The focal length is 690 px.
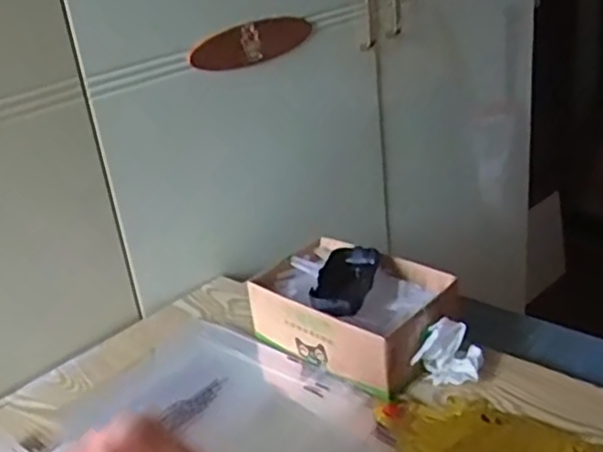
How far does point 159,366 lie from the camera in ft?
2.368

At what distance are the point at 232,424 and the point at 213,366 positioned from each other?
0.068m

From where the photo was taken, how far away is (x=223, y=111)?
1158mm

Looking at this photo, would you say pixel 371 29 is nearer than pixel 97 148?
No

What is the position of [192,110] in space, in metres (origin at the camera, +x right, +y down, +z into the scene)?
(-0.185, -0.195, 1.163)

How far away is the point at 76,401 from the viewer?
0.684 metres

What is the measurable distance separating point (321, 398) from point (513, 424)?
0.172 metres

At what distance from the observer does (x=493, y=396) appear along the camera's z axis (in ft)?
2.072

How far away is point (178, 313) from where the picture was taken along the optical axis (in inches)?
32.27

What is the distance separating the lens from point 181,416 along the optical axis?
64.4cm

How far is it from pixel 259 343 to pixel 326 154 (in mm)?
522

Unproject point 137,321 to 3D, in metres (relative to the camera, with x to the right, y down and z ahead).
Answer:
(-0.194, 0.112, 0.809)

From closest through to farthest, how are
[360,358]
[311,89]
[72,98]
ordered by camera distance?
[360,358]
[72,98]
[311,89]

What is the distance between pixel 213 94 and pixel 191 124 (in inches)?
2.86

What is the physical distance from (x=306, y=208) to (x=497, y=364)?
0.631 meters

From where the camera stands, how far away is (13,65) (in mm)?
692

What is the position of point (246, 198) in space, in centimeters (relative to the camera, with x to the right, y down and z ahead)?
(-9.9, -5.1, 124.8)

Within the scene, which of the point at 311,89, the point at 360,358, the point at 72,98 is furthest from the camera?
the point at 311,89

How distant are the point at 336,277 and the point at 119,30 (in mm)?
701

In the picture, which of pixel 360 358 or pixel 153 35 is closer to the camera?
pixel 360 358

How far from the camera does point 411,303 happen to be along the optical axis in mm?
672

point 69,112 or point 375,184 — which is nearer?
point 69,112

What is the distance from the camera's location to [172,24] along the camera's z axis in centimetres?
117.8
